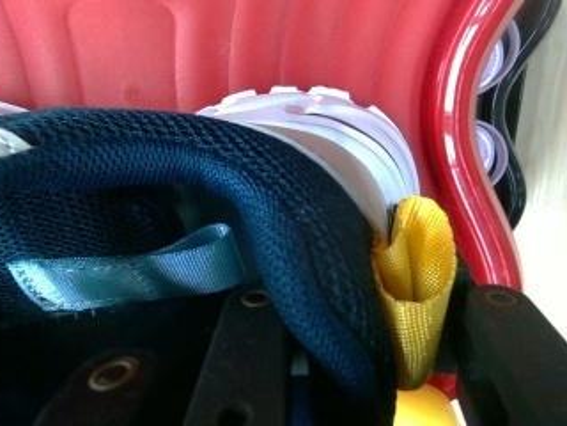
Operator: Please report the distance between the lens and the point at [325, 244]. (in inches)
Robot: 2.8
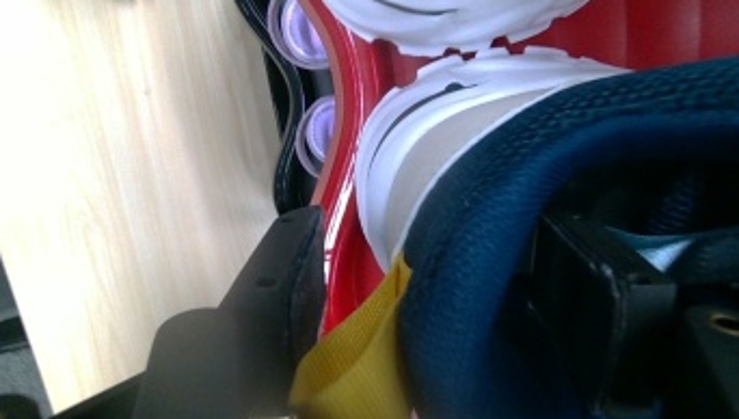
Operator: Please report the distance between the lens and the point at [72, 247]. (in inches)
Robot: 17.3
